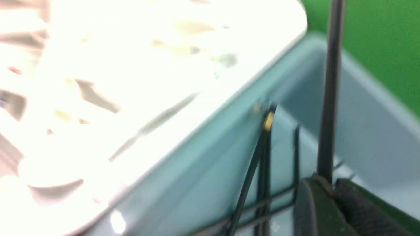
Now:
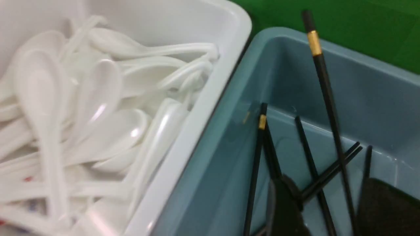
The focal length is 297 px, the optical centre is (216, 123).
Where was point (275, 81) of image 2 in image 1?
[300, 84]
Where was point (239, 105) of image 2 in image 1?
[273, 88]
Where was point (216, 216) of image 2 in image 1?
[192, 195]
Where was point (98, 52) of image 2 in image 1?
out of view
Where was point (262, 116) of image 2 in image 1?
[270, 113]
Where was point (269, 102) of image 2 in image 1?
[281, 102]
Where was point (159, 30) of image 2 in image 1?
out of view
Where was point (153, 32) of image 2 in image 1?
out of view
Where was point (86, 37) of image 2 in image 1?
out of view
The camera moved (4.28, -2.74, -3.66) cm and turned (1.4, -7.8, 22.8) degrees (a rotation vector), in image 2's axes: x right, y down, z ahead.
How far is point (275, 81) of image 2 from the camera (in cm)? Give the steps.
In image 1: (300, 84)
Lens distortion: small
With the camera's turn undone = (300, 84) rotated by (-1.4, 7.8, -22.8) degrees = (322, 51)
Disparity in x = 322 - 275 = 47 px
Pixels from centre = 322 - 216 = 106 px
Depth = (focal length × move right - pixels from centre × move ahead) / disparity = (297 × 4.28 - 106 × (-3.66)) / 47 = (1271.16 - (-387.96)) / 47 = 1659.12 / 47 = 35.3 cm
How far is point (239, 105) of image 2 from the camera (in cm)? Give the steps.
In image 1: (273, 88)
Lens distortion: small
With the camera's turn undone = (273, 88) rotated by (-1.4, 7.8, -22.8) degrees = (298, 66)
Disparity in x = 298 - 239 = 59 px
Pixels from centre = 298 - 216 = 82 px
Depth = (focal length × move right - pixels from centre × move ahead) / disparity = (297 × 4.28 - 82 × (-3.66)) / 59 = (1271.16 - (-300.12)) / 59 = 1571.28 / 59 = 26.6 cm
